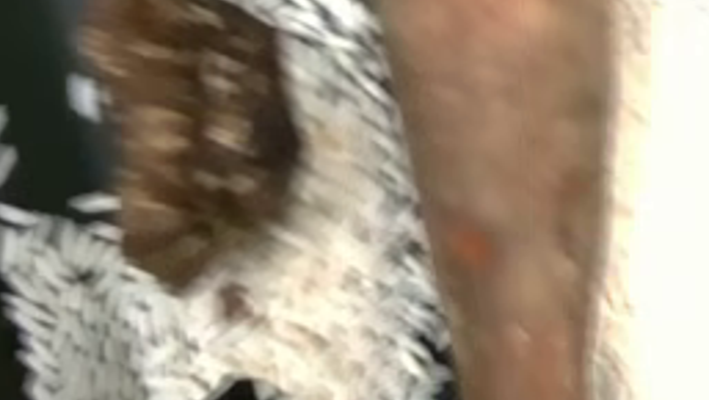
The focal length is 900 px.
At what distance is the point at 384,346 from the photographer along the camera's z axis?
0.493ft

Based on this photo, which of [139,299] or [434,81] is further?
[139,299]

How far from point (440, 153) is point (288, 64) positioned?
3.4 cm

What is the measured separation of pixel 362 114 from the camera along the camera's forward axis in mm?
142

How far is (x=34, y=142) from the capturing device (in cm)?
14.5

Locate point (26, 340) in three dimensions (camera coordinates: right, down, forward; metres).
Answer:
(-0.049, 0.021, 0.151)

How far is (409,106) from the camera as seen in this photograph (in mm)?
121

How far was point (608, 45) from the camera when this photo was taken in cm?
11.9

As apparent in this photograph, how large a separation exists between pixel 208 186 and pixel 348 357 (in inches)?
1.71

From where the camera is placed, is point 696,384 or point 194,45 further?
point 696,384

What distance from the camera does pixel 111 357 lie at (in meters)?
0.151

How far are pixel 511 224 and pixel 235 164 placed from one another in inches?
1.47

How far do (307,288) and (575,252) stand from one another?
45mm

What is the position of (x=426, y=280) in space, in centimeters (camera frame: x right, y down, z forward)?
(1.2, 1.3, 14.9)

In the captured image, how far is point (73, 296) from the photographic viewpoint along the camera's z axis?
15.0 cm

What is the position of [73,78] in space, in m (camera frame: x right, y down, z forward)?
(-0.042, -0.019, 0.143)

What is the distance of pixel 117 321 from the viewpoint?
0.492ft

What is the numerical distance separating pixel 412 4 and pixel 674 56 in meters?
0.052

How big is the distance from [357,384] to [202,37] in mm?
62

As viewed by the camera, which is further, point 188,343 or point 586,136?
point 188,343

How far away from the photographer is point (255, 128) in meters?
0.124
